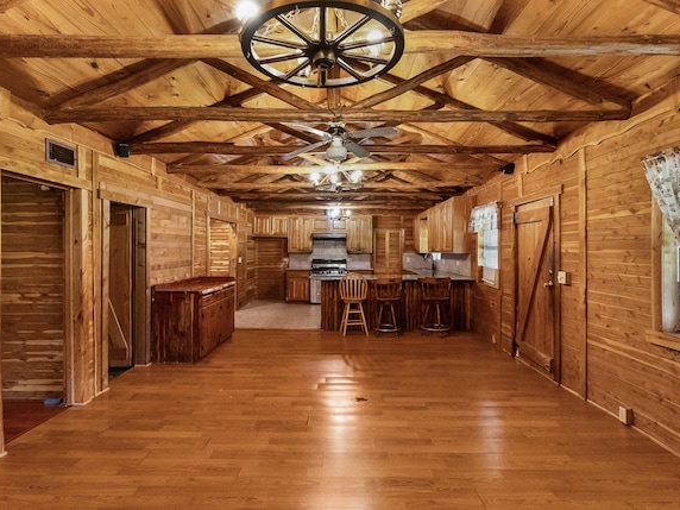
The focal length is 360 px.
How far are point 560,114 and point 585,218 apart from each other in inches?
39.9

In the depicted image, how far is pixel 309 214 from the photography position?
30.1ft

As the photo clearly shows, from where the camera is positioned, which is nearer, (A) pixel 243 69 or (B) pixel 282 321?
(A) pixel 243 69

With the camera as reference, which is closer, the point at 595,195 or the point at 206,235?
the point at 595,195

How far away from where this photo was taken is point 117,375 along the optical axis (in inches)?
160

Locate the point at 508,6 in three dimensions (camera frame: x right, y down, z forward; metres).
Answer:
(1.06, -1.57, 2.29)

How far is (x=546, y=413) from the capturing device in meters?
3.09

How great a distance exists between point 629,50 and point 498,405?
108 inches

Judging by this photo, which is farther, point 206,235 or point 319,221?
point 319,221

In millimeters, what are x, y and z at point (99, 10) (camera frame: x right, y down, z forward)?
(-1436, -1460, 2123)

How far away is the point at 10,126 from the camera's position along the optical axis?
256cm

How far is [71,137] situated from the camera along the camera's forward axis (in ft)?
10.3

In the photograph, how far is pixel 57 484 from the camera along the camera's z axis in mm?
2144

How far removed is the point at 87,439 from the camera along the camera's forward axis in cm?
264

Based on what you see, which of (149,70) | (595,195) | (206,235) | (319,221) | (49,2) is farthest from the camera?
(319,221)

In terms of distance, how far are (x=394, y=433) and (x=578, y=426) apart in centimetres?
148

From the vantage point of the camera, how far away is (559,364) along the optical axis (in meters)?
3.75

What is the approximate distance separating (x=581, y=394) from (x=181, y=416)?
3.61 meters

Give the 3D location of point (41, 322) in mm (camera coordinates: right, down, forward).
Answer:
(-2813, 637, 3340)

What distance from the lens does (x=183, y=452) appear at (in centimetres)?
247

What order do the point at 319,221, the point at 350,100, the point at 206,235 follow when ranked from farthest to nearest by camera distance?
the point at 319,221, the point at 206,235, the point at 350,100

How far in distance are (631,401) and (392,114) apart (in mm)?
2992

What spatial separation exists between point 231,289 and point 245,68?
3360 mm
